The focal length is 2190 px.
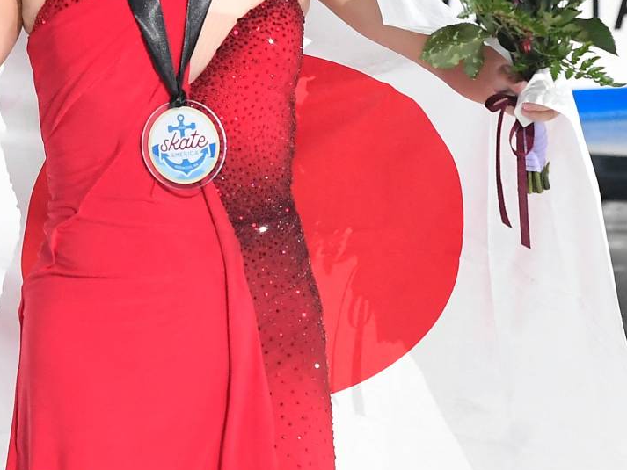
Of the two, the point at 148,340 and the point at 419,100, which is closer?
the point at 148,340

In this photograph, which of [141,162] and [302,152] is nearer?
[141,162]

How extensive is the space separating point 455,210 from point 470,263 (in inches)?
3.3

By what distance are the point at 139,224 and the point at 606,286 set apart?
83 cm

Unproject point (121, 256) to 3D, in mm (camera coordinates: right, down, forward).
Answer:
(-238, 26, 2711)

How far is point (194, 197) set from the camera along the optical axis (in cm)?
273

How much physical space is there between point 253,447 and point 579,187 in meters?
0.73

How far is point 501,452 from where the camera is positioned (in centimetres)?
345

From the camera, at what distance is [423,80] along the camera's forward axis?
3348 mm

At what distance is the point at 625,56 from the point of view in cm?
1431

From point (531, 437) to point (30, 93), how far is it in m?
0.94

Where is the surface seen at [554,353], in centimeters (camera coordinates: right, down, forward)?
(36, 18, 333)

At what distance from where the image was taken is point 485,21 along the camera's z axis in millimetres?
2935

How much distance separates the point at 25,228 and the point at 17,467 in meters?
0.57

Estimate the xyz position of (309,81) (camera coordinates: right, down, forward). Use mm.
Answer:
(-7, -232, 3290)

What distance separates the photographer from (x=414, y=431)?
3467 mm

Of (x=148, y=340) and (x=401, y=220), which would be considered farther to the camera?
(x=401, y=220)

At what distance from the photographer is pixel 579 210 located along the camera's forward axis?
3217 millimetres

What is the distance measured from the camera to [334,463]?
296 cm

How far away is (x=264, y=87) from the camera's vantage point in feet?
9.14

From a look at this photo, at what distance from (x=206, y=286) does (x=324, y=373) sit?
0.77 feet
